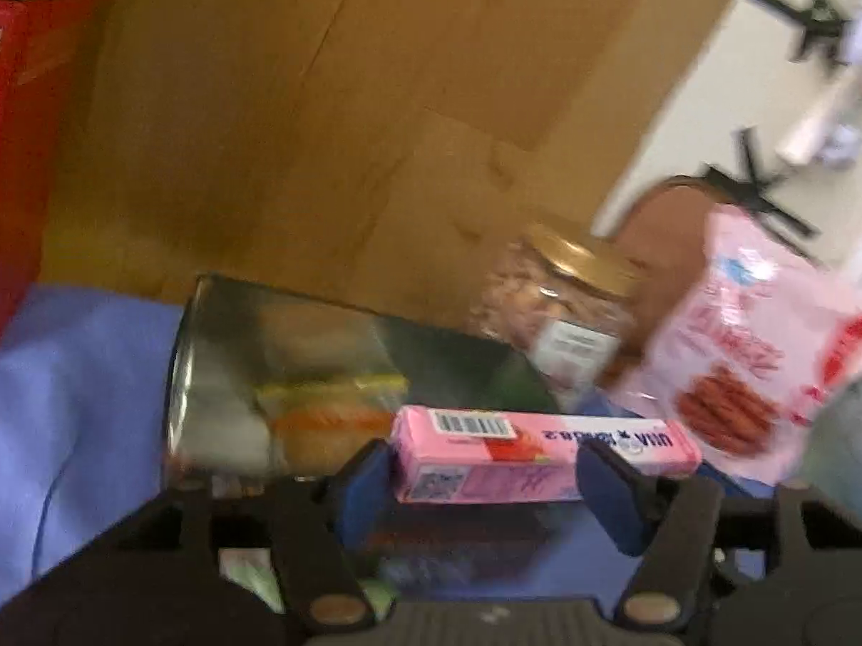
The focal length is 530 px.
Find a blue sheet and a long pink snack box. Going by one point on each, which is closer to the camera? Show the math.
Blue sheet: pixel (67, 401), depth ≈ 20.3 cm
Long pink snack box: pixel (455, 455), depth ≈ 13.8 cm
Depths: 13.8 < 20.3
Answer: long pink snack box
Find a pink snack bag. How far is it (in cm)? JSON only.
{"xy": [772, 334], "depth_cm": 42.7}
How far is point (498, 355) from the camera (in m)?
0.323
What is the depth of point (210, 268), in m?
0.337
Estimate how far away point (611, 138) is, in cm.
38.2
